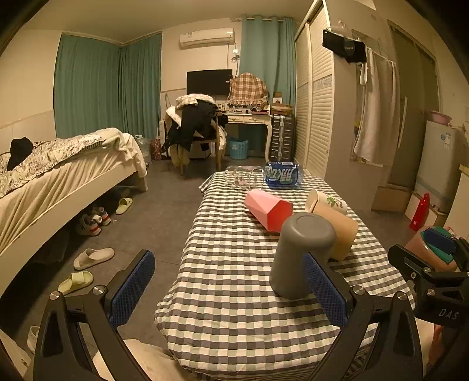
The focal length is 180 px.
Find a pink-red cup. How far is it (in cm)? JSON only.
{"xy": [268, 209], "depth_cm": 31.0}
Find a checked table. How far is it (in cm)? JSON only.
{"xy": [234, 264], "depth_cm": 26.4}
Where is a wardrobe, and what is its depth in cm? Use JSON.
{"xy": [319, 117], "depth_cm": 146.5}
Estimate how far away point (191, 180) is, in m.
1.91
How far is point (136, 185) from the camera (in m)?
1.64
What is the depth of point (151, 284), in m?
0.76
